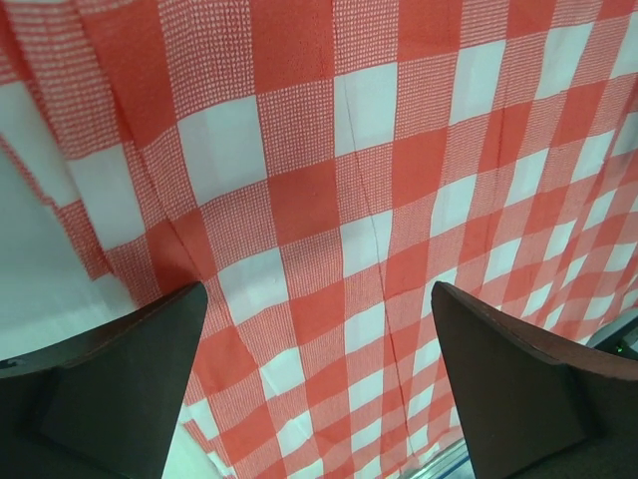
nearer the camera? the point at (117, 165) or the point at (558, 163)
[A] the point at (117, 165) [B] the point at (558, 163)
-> [A]
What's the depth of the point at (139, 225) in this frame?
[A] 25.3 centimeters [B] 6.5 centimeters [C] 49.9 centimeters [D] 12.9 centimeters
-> [D]
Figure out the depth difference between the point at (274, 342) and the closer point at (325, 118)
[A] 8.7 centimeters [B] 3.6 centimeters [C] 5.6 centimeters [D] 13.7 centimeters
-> [C]
